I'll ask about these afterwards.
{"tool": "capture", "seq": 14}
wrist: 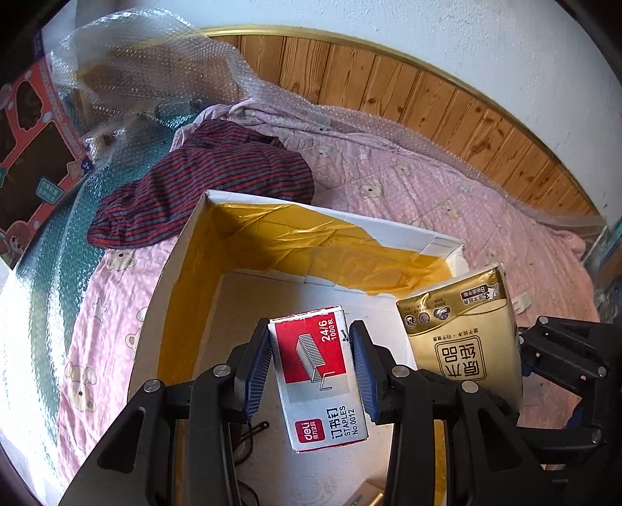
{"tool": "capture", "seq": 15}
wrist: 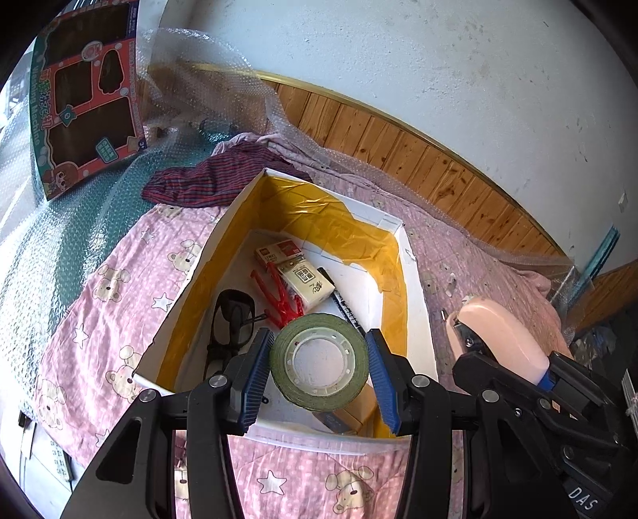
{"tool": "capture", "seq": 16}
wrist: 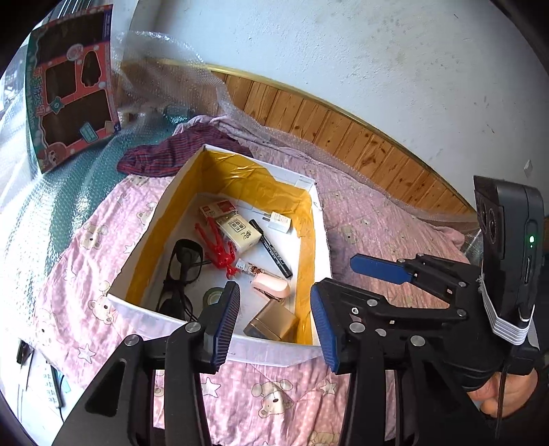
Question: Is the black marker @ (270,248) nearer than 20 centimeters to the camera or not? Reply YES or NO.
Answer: NO.

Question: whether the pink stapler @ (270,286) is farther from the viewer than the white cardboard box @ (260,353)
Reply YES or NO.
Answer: YES.

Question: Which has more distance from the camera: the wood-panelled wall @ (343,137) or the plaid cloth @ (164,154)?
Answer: The wood-panelled wall.

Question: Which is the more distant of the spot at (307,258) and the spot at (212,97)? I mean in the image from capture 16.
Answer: The spot at (212,97).

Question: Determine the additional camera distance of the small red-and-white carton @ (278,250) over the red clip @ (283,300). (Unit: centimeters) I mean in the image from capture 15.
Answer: 5.8 centimeters.

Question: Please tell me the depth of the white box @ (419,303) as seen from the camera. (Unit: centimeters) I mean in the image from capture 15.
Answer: 24.7 centimeters.

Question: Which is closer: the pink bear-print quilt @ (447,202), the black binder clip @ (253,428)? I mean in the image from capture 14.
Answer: The black binder clip.

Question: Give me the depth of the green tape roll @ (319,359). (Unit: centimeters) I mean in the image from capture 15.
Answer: 11.5 centimeters.

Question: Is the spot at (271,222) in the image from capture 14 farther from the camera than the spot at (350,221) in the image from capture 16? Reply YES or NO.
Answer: NO.

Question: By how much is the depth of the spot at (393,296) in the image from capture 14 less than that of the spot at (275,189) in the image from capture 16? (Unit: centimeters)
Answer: 13.4 centimeters.

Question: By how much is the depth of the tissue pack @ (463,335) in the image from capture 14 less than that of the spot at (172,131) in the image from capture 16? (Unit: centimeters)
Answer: 50.7 centimeters.

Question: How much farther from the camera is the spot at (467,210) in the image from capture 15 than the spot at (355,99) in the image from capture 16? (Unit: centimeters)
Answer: 13.3 centimeters.

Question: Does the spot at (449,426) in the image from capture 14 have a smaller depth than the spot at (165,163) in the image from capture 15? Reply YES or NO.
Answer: YES.

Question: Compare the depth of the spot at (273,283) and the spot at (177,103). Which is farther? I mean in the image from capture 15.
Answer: The spot at (177,103).

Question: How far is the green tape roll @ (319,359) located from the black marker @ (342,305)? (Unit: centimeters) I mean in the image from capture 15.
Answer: 23.8 centimeters.

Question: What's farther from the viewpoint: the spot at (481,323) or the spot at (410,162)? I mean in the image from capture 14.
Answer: The spot at (410,162).

